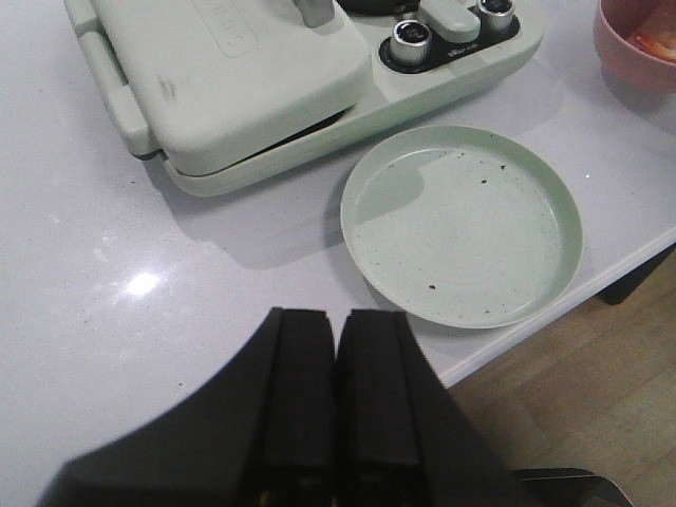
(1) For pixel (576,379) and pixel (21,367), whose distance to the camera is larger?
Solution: pixel (576,379)
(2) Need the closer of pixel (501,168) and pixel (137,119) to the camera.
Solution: pixel (137,119)
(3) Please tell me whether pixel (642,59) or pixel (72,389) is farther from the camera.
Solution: pixel (642,59)
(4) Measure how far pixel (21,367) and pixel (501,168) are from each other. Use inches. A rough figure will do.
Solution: 15 inches
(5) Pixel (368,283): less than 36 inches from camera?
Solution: yep
